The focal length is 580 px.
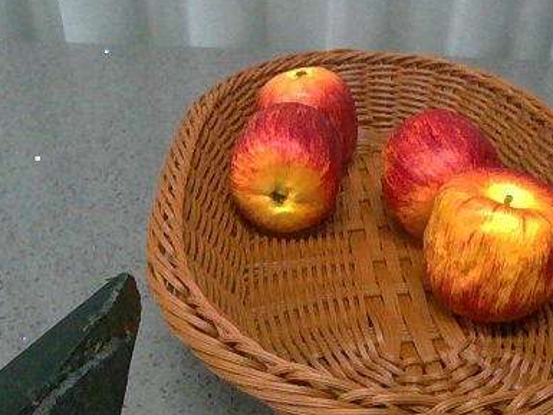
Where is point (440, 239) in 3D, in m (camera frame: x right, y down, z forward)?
(0.077, 0.015, 0.265)

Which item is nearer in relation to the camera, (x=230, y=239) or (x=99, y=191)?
(x=230, y=239)

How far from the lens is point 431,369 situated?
26.1cm

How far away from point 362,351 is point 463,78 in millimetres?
242

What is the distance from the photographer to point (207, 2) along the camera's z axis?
0.644 metres

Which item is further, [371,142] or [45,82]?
[45,82]

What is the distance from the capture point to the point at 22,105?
0.535 metres

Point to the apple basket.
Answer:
(333, 371)

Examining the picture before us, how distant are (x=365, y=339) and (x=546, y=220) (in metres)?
0.100

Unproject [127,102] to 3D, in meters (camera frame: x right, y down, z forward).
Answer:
(-0.138, -0.098, 0.538)

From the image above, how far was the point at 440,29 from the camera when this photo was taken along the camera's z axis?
0.646m

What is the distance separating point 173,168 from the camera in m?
0.311

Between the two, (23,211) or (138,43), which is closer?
(23,211)

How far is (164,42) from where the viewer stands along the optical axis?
708mm

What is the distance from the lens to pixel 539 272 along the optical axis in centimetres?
24.4

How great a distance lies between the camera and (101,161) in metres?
0.446

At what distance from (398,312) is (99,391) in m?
0.222

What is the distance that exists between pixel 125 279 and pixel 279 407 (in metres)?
0.109
